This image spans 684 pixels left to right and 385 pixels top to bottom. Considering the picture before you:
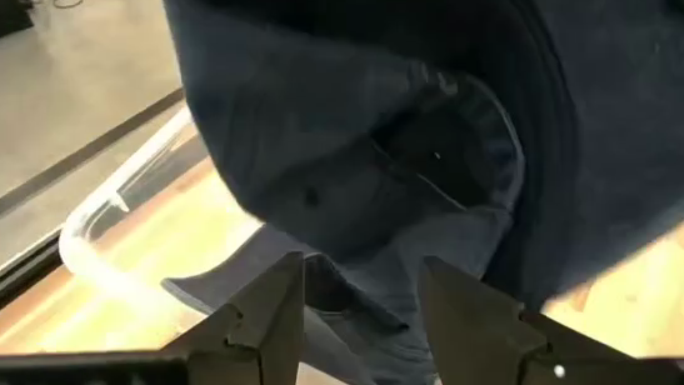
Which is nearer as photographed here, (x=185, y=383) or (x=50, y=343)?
(x=185, y=383)

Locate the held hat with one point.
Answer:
[402,160]

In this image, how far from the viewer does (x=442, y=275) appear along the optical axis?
0.302 ft

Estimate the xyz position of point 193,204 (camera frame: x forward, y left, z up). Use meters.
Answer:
(0.414, 0.154, -0.012)

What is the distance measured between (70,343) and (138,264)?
8.1 cm

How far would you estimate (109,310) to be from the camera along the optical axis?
33.8 centimetres

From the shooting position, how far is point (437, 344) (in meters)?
0.093

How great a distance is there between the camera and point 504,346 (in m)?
0.066

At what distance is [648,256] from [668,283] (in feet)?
0.095

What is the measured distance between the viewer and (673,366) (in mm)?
39

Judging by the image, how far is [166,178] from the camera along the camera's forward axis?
1.422 feet

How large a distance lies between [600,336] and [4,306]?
0.517 metres

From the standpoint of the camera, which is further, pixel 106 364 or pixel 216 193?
pixel 216 193

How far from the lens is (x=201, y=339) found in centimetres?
6.0

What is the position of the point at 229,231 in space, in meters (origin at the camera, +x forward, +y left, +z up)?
(0.396, 0.111, -0.039)

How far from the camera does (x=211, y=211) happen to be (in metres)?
0.410

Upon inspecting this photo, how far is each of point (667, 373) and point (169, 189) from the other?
44.2 centimetres

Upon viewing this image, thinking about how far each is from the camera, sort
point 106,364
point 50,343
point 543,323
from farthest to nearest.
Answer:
point 50,343
point 543,323
point 106,364
